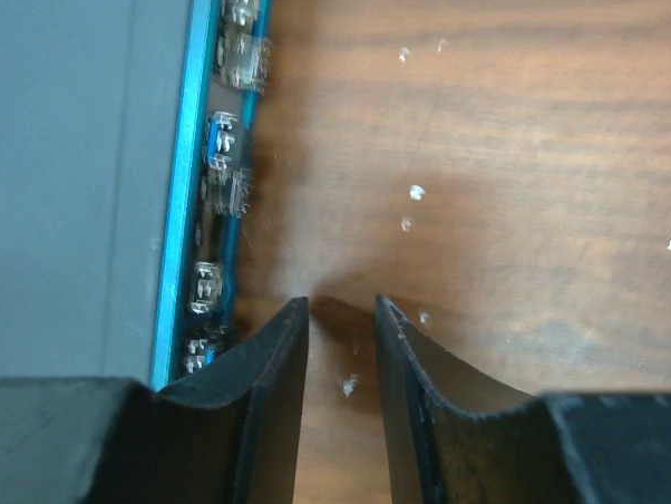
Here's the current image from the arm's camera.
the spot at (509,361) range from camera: 6 inches
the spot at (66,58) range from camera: 5 inches
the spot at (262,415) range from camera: 3 inches
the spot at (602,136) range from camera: 5 inches
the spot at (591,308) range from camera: 5 inches
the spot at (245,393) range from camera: 3 inches
